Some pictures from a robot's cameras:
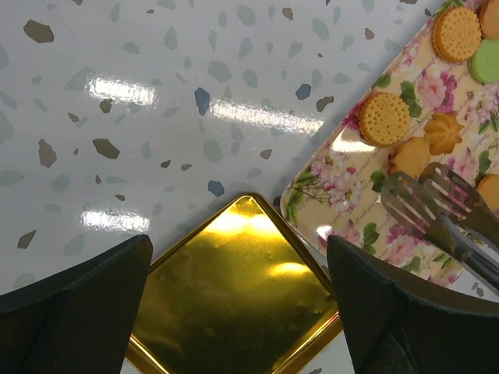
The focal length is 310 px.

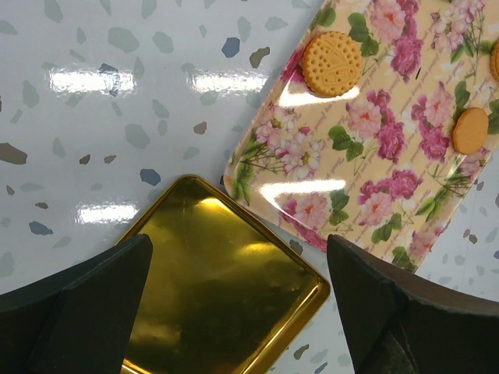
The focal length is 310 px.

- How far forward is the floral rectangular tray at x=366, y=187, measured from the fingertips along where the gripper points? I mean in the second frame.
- 10.1 cm
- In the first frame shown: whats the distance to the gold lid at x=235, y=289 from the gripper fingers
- 14.6 cm
